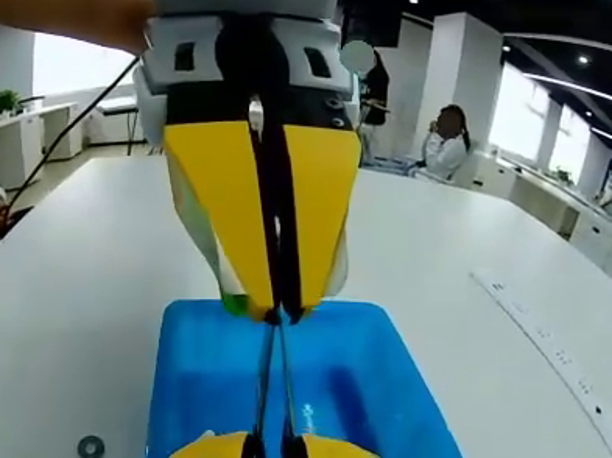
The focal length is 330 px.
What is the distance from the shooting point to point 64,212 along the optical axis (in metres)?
0.352

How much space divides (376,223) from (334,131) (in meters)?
0.378

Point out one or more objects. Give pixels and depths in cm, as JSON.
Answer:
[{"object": "container", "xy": [376, 405], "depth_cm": 16.0}]

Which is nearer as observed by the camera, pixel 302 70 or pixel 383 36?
pixel 302 70

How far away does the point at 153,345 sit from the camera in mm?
190

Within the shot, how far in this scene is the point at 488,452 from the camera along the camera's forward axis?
149 millimetres

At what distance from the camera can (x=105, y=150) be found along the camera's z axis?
138.38 inches

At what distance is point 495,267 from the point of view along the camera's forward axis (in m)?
0.414

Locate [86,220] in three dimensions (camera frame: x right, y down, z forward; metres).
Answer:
(-0.266, -0.021, 0.339)

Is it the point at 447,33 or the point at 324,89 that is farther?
the point at 447,33

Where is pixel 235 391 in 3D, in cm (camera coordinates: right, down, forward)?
(-4.0, 9.3, 17.0)

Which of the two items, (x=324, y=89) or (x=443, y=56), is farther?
(x=443, y=56)

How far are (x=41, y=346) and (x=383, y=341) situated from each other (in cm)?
22.6

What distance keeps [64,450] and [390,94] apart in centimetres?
463.0

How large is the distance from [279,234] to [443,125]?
2332 millimetres

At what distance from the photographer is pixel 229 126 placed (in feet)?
0.282

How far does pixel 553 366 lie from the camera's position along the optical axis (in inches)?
9.27

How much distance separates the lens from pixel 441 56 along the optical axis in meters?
3.534
